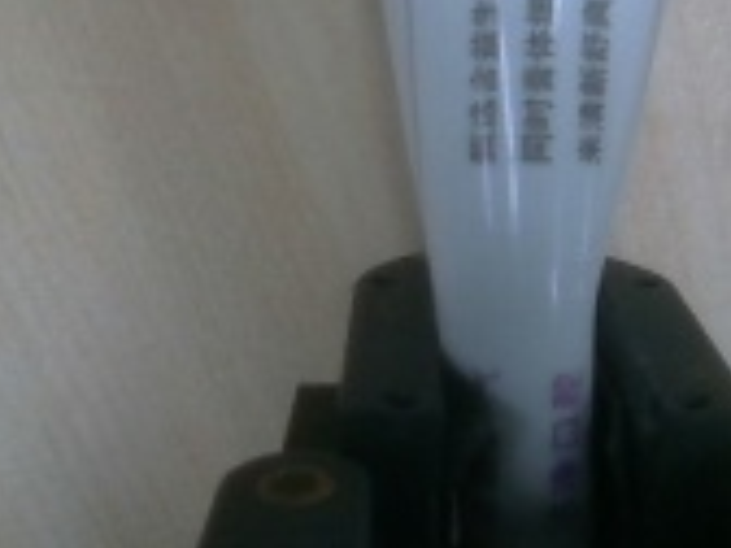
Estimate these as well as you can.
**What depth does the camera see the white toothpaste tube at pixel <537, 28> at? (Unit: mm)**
Looks like 65 millimeters.

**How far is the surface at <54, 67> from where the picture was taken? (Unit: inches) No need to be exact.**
About 4 inches from the camera.

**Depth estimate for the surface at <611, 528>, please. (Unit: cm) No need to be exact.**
Roughly 8 centimeters.

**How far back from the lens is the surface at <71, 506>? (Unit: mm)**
About 127 millimeters from the camera.

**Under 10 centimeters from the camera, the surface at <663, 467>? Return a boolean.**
True

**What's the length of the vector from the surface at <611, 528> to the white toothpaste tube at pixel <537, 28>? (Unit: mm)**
Around 42 millimeters.

